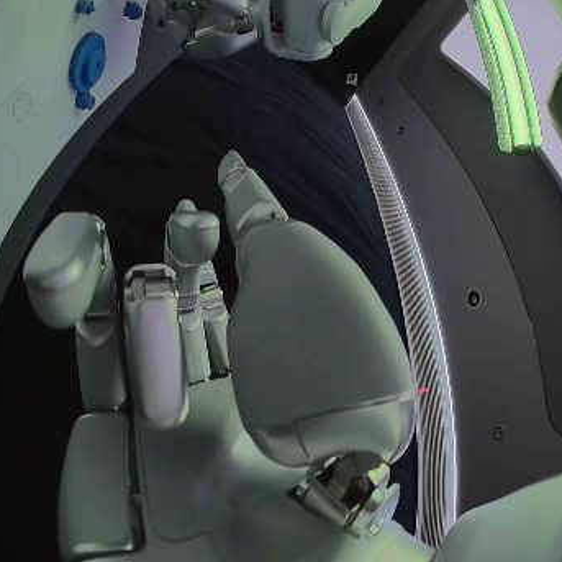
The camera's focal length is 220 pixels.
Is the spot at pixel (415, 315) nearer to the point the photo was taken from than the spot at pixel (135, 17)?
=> No
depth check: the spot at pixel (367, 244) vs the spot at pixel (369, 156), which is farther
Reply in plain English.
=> My answer is the spot at pixel (369, 156).
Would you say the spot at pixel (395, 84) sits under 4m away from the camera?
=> Yes
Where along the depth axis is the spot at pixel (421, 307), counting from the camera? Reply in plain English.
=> 1.30m or so.
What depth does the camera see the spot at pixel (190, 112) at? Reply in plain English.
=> It's roughly 0.86m from the lens.
